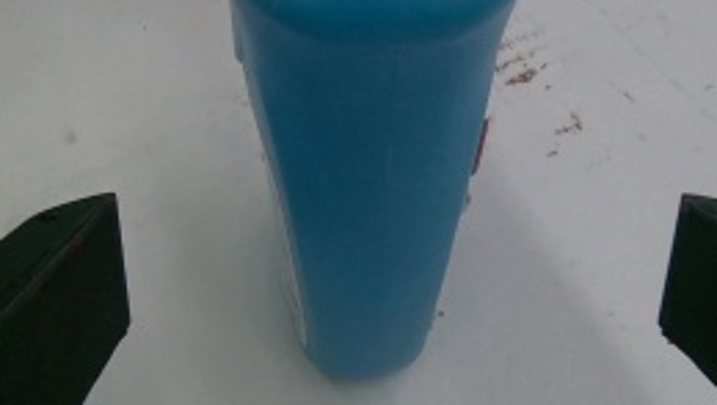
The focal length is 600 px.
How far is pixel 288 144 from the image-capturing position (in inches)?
4.13

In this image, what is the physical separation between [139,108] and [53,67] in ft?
0.179

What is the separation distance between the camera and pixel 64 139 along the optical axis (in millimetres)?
261

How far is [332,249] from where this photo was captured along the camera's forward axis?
0.424 feet

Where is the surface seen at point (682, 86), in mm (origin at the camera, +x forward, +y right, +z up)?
(283, 151, 54)

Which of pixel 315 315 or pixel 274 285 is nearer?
pixel 315 315

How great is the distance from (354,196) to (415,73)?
33mm

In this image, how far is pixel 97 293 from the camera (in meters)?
0.086

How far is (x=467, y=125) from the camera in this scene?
105 mm

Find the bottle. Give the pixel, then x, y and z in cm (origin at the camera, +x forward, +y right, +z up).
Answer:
[373, 117], at (9.4, 0.2, 1.3)

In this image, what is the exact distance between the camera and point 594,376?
0.210 metres

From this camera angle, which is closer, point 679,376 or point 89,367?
point 89,367

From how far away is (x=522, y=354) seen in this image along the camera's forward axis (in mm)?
214

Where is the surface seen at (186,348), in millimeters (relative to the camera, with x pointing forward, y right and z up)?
(212, -62, -52)

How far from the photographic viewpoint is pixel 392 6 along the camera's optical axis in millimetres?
76

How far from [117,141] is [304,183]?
17.9cm

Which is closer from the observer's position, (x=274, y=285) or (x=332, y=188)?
(x=332, y=188)

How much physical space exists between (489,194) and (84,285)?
0.192 metres
